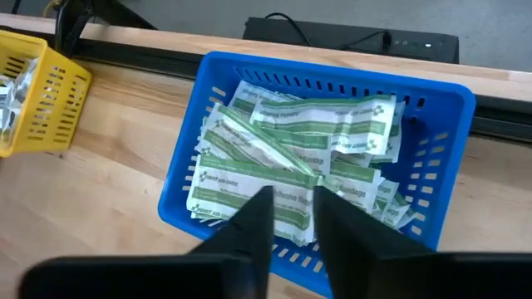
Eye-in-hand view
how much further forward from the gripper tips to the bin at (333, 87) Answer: Looks like 6.3 centimeters.
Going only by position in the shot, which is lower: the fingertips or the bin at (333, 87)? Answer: The fingertips are lower in the shot.
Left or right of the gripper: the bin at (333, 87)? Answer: Right, judging by the image.
